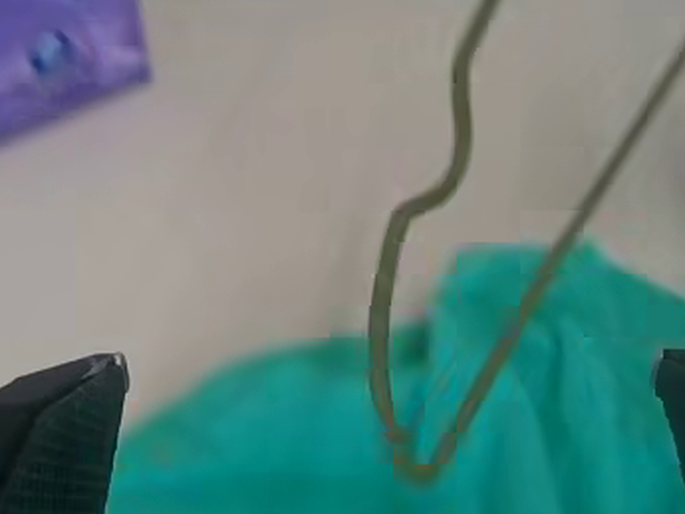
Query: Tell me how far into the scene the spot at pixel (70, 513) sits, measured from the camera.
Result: 7.9 cm
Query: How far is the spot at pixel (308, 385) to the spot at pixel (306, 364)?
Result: 0.9 cm
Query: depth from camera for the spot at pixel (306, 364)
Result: 27.4 cm
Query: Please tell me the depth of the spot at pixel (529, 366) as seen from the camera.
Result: 26.7 cm
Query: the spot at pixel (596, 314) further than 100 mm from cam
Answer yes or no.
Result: Yes
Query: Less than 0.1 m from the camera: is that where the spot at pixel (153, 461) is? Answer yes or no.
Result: No
